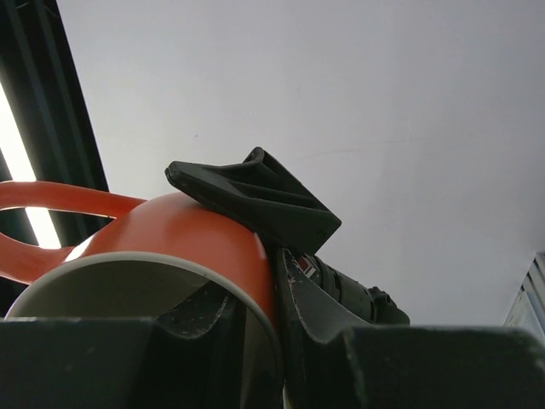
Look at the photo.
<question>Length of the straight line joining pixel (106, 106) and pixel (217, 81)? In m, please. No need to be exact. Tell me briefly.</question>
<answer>A string stretched from pixel (106, 106) to pixel (217, 81) would measure 0.29 m.</answer>
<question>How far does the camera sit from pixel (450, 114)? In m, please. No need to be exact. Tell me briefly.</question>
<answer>The depth of pixel (450, 114) is 0.50 m.</answer>
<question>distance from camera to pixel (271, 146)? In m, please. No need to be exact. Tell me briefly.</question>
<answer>Looking through the camera, pixel (271, 146) is about 0.63 m away.</answer>
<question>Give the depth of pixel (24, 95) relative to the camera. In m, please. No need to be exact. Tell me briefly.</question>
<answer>The range from the camera to pixel (24, 95) is 1.70 m.</answer>
